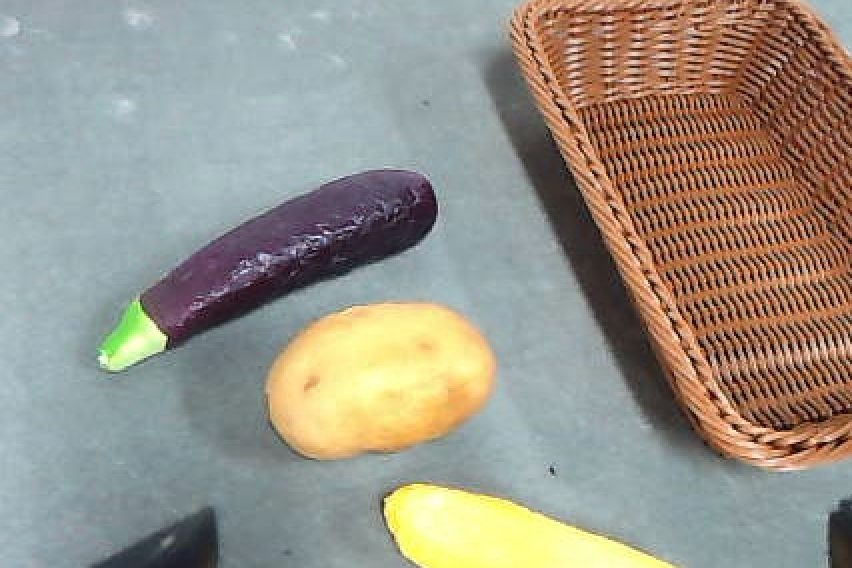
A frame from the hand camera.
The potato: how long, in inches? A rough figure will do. 4 in
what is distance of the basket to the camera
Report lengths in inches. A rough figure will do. 21 in
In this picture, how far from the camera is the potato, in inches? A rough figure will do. 14 in
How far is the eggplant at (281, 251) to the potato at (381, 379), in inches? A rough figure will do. 4 in
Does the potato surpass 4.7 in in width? No
